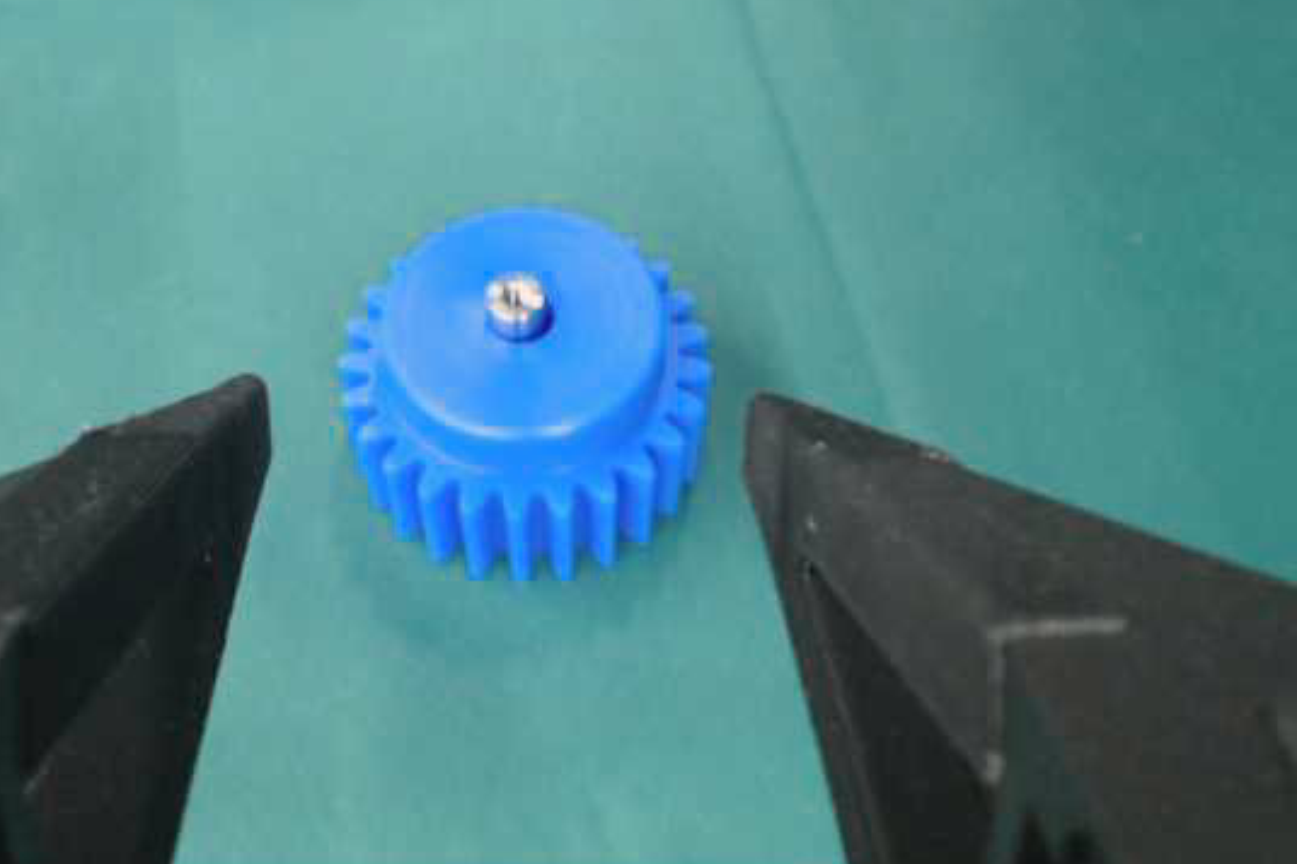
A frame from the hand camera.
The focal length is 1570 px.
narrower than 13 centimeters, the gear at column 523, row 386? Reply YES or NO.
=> YES.
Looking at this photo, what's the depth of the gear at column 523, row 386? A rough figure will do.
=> ~31 centimeters.
